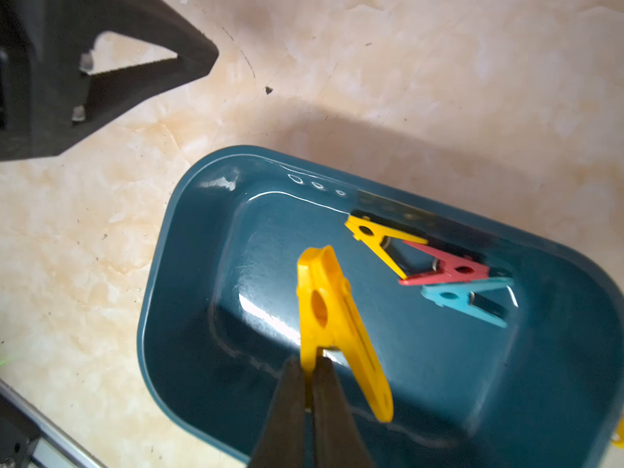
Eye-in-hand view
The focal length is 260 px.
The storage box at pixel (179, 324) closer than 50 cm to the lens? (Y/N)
Y

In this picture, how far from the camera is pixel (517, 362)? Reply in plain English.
18.3 cm or so.

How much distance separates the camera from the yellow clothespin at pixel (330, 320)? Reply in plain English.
I'd say 7.9 cm.

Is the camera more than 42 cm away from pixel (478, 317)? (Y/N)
N

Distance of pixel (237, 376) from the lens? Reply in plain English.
20.4 cm, roughly.

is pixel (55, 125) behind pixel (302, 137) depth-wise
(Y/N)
N

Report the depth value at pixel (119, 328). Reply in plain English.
Around 23.6 cm.

